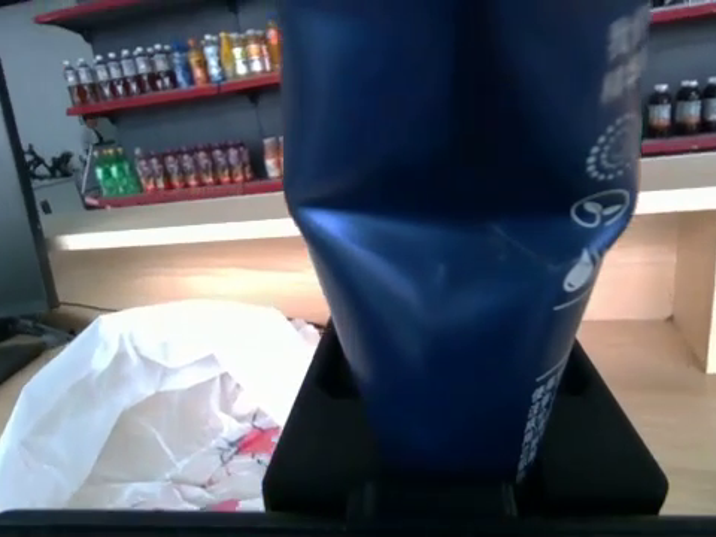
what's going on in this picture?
a shiny dark blue package with white markings is held up close to the camera over a wooden counter, with a crumpled white plastic bag beside it and shelves of bottled drinks behind.
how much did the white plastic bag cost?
can't tell from the photo
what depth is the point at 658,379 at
41.6 centimeters.
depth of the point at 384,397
6.2 centimeters.
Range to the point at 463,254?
5.0 centimeters.
